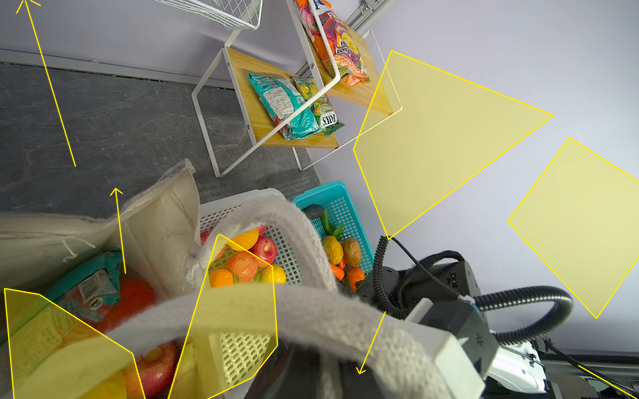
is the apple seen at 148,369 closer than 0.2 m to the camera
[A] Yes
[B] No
[B] No
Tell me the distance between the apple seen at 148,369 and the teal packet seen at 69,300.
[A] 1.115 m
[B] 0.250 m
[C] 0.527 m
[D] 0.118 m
[D] 0.118 m
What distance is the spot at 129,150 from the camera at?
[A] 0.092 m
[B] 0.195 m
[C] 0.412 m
[C] 0.412 m
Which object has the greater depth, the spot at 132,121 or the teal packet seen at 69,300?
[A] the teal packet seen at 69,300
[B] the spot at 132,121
[B] the spot at 132,121
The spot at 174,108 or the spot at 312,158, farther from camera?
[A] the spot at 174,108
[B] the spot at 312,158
[B] the spot at 312,158
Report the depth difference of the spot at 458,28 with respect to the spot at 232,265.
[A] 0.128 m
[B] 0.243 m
[A] 0.128 m
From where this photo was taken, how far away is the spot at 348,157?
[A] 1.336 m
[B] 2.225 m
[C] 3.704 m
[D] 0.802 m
[D] 0.802 m
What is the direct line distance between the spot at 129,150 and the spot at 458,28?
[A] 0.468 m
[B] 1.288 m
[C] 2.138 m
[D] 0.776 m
[D] 0.776 m
